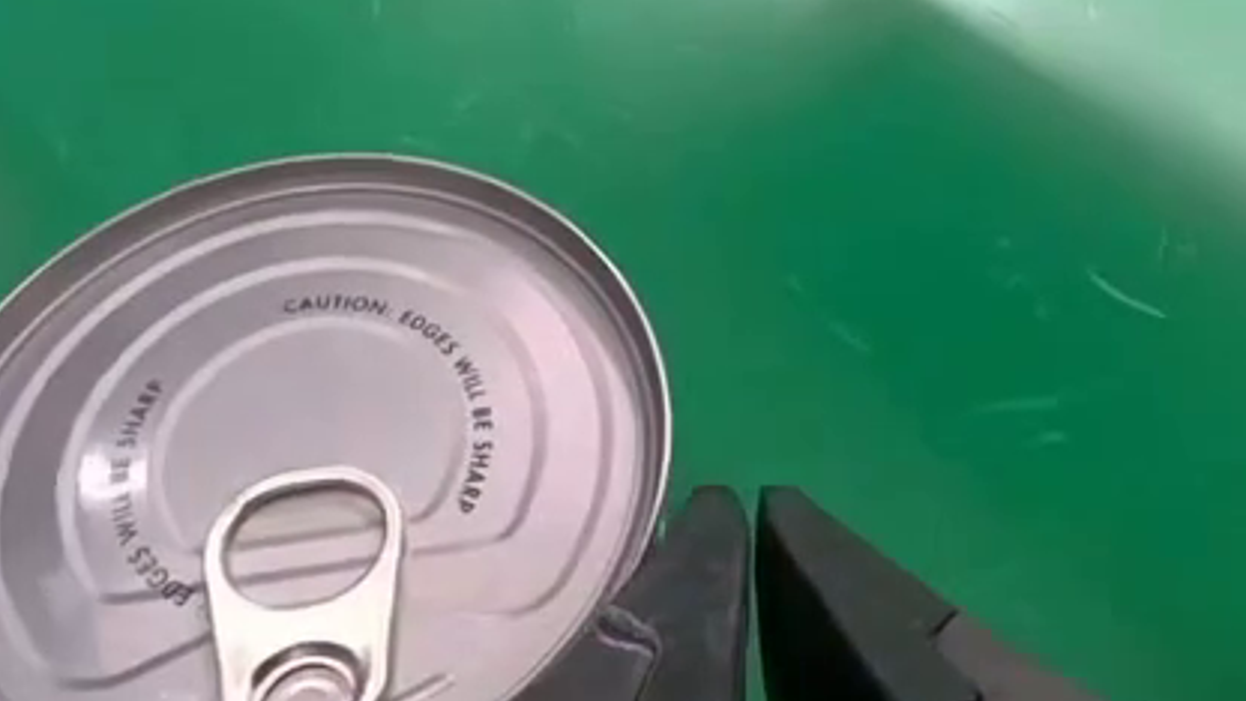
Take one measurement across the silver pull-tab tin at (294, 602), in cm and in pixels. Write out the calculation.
Physical span ≈ 1.9 cm
Endpoints: (208, 602), (393, 602)
Span in pixels = 393 - 208 = 185 px
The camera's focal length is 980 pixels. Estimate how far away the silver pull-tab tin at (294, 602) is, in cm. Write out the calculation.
Distance from the camera = focal length × physical span / span in pixels = 980 × 1.9 / 185 = 10.1 cm
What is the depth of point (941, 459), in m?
0.185
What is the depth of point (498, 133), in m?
0.225
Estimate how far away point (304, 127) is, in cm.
22.4
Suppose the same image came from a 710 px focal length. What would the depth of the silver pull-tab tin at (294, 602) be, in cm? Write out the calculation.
Distance from the camera = focal length × physical span / span in pixels = 710 × 1.9 / 185 = 7.3 cm
